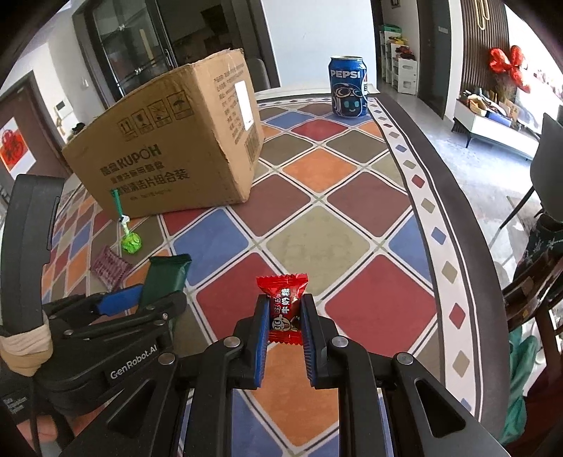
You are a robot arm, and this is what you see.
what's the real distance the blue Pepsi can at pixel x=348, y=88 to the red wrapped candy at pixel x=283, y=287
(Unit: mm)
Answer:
319
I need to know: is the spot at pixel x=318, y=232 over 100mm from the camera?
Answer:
Yes.
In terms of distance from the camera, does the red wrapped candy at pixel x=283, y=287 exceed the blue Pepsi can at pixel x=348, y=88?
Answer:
No.
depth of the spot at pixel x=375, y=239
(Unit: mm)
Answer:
171
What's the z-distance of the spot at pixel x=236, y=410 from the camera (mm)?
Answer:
110
